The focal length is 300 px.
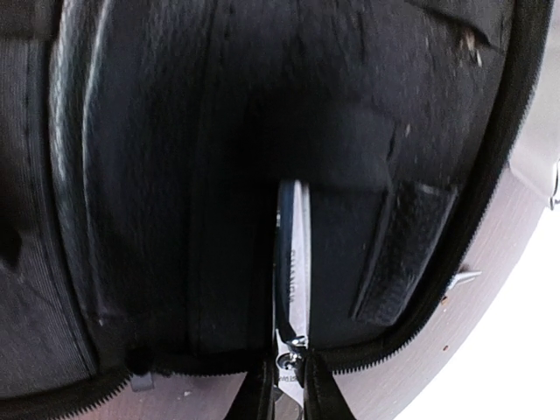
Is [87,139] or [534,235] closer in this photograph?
[87,139]

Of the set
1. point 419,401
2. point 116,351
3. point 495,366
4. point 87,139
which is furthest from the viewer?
point 419,401

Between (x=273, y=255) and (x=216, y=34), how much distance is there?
5.3 cm

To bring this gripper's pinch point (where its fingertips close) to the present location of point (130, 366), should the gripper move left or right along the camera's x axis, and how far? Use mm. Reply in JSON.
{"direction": "left", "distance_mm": 46}

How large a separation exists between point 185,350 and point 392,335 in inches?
2.96

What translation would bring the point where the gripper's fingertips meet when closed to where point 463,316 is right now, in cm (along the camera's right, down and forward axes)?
(22.1, 8.0, 21.4)

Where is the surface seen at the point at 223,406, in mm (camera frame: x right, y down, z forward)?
(-32, 103, 128)

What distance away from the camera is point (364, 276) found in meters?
0.086

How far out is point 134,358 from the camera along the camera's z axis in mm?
70

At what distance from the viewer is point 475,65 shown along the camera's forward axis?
0.066 m

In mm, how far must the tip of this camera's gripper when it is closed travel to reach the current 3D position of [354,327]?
26

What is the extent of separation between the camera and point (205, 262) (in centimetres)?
7.0

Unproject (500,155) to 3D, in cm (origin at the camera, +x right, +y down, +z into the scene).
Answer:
(6.6, -1.6, 7.4)

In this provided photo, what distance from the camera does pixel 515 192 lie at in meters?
0.217

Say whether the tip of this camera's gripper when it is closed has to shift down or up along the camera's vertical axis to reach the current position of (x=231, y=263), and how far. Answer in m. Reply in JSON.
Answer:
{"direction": "up", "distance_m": 0.041}

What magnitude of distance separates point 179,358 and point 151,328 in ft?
0.053

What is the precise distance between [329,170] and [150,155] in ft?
0.126

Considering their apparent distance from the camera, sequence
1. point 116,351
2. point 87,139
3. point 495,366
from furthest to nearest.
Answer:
1. point 495,366
2. point 116,351
3. point 87,139

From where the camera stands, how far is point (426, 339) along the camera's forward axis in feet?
0.829

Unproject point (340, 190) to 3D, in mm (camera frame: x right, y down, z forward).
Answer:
(14, -4, 70)

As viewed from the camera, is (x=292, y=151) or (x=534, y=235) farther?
(x=534, y=235)

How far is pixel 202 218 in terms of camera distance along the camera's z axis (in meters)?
0.065

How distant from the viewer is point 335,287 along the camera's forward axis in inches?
3.32

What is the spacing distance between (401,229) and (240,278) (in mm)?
47

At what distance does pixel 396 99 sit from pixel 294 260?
0.048m

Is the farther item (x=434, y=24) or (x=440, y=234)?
(x=440, y=234)

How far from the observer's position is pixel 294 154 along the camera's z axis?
6.3 centimetres
